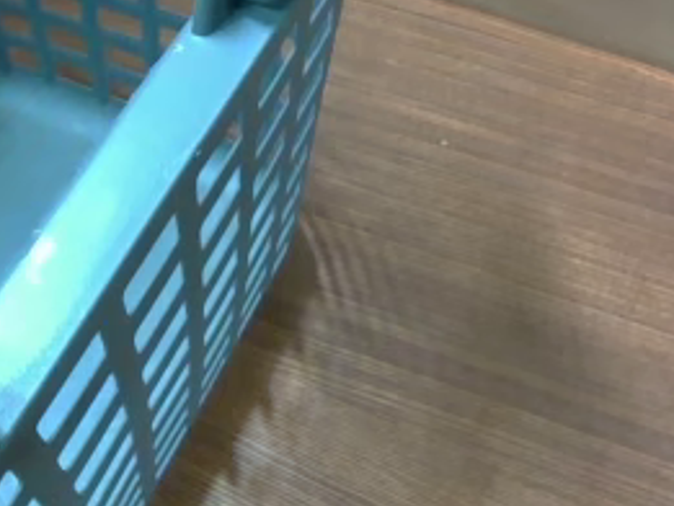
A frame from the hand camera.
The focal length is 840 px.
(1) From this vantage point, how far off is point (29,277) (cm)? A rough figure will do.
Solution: 12 centimeters
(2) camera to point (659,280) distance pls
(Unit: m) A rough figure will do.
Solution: 0.46 meters
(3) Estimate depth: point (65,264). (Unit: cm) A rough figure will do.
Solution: 13 centimeters
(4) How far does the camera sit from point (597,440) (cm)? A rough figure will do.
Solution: 41 centimeters
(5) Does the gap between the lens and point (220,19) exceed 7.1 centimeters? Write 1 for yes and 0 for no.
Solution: 1
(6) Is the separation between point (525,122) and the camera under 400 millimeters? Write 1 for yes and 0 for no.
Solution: 0
